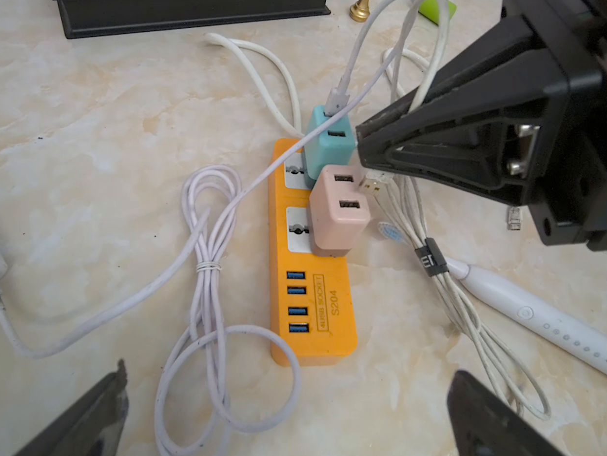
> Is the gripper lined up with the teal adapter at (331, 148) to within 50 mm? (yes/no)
yes
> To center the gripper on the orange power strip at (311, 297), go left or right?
right
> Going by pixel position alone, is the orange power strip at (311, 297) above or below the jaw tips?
above
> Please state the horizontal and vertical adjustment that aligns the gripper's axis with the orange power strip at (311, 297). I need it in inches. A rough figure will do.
1 in right / 2 in down
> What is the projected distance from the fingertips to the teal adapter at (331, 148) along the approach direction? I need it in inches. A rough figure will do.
6 in
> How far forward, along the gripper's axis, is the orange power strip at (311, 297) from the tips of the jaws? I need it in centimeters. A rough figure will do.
10 cm
